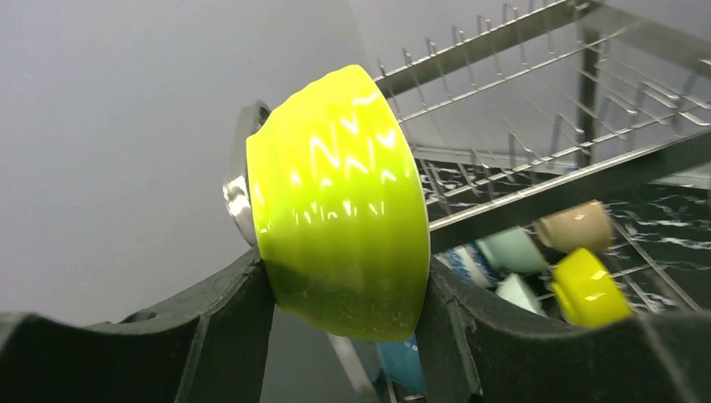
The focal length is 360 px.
the yellow-green bowl @ [339, 210] tip-to-tip length	91 mm
the yellow-green bowl @ [339, 210] aperture needed	53 mm
depth of the yellow-green bowl @ [339, 210]	105 mm
